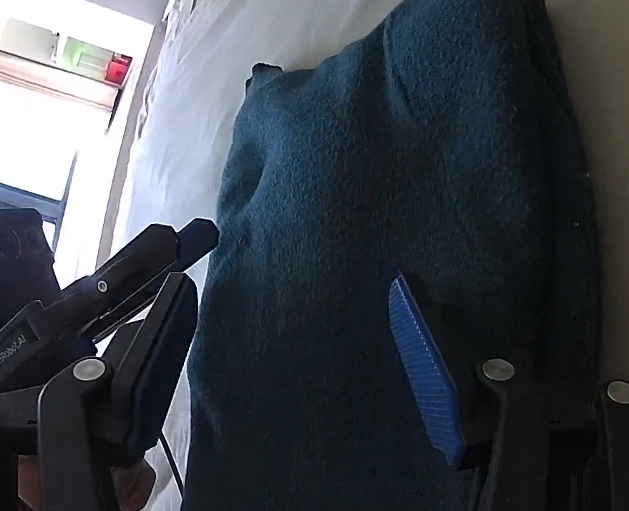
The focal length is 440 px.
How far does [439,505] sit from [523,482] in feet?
0.273

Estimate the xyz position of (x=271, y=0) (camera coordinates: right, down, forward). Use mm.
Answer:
(-40, -243, 373)

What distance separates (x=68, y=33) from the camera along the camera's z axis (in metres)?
1.903

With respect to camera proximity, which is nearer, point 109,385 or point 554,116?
point 109,385

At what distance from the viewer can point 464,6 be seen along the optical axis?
135mm

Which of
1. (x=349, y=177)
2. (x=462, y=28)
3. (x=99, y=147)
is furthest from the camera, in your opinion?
(x=99, y=147)

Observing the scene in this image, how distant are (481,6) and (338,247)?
10.6 cm

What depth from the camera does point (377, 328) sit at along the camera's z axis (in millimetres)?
159

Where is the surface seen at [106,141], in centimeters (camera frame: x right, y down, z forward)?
(-114.3, -59.4, 218.2)

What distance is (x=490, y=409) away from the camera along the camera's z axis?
0.076 m

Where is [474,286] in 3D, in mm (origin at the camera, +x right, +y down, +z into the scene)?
(47, 11, 126)

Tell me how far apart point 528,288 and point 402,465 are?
7.5 cm

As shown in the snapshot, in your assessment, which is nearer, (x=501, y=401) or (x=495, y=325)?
(x=501, y=401)

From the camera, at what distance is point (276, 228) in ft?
0.687

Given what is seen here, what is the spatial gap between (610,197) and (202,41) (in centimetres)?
63.1

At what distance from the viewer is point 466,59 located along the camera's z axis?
5.33 inches

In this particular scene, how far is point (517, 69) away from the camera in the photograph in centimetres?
11.8

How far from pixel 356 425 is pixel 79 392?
0.367 feet

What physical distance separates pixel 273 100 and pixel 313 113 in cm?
5.6

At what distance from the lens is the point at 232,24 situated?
47.7cm

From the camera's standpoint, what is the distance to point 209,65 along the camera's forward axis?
0.522 meters

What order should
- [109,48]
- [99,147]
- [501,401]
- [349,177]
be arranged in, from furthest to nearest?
[99,147]
[109,48]
[349,177]
[501,401]
